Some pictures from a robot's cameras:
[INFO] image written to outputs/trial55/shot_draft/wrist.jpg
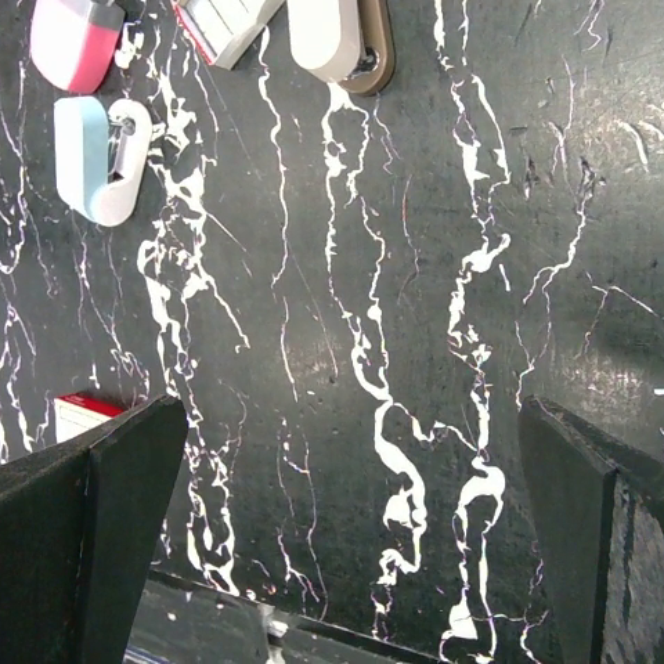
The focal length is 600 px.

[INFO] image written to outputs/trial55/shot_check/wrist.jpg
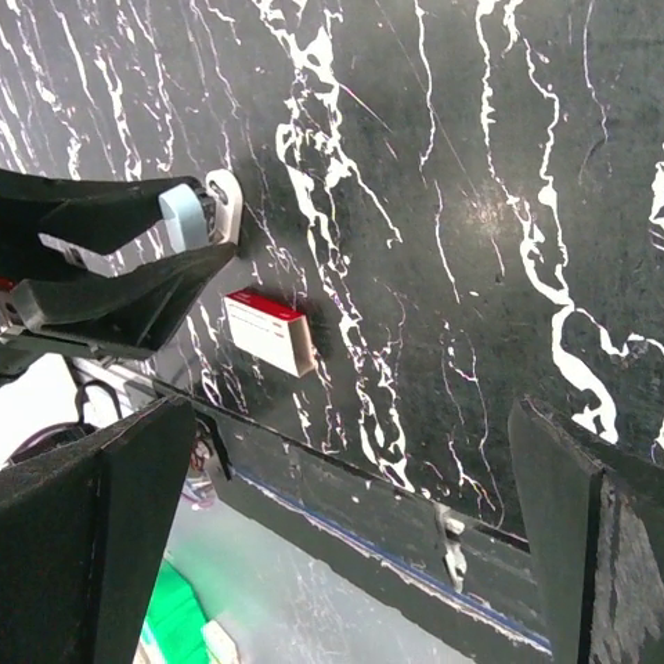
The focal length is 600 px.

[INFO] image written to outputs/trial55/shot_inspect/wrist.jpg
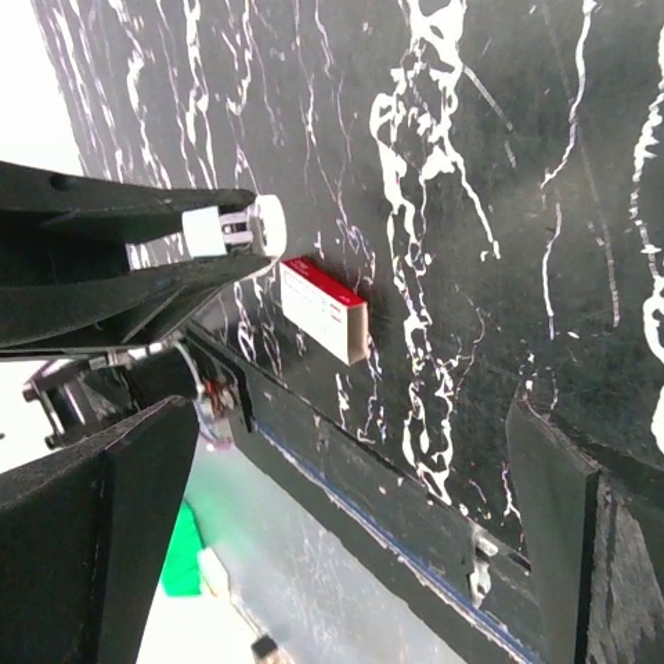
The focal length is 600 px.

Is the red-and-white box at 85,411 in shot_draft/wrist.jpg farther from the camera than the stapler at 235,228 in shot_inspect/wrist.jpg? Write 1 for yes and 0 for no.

1

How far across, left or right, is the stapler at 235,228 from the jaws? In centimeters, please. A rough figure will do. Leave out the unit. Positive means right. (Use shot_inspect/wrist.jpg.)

-5

